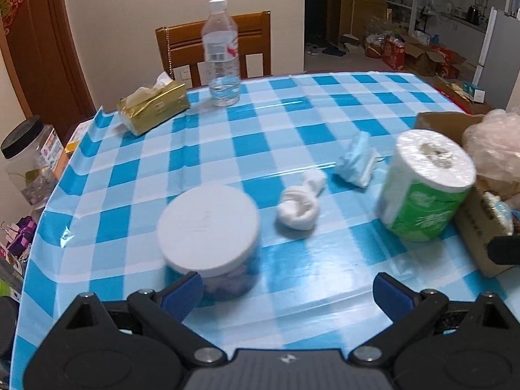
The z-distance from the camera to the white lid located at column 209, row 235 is 231 mm.
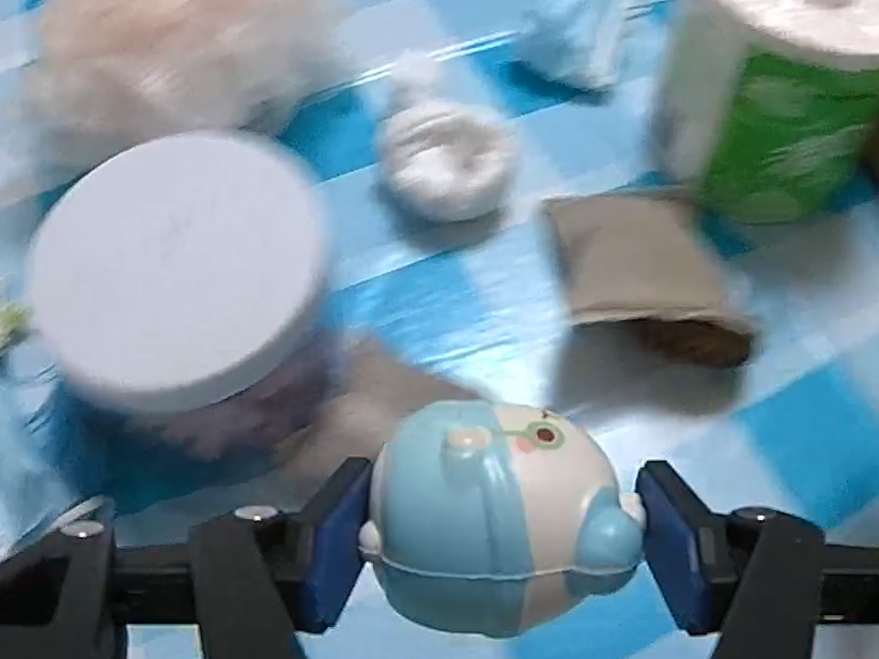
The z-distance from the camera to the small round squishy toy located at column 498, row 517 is 124 mm.
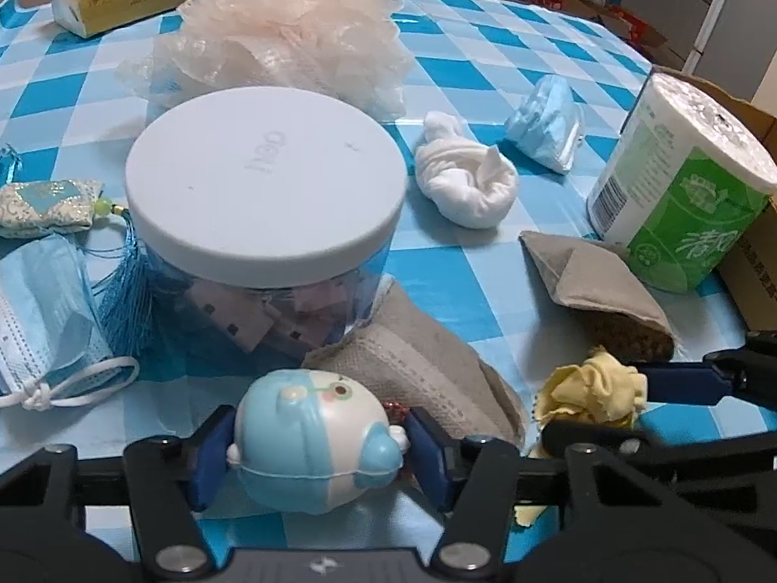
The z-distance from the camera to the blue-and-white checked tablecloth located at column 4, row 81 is 320 mm.
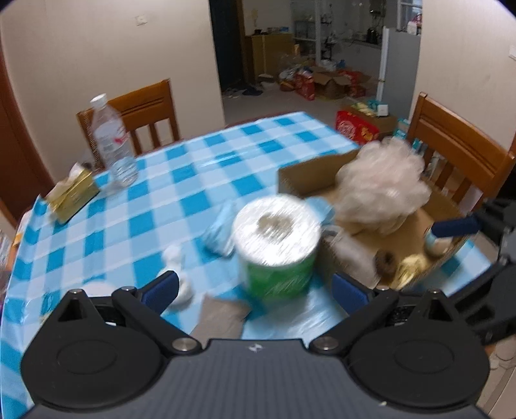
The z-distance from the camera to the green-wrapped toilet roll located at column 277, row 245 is 252 mm.
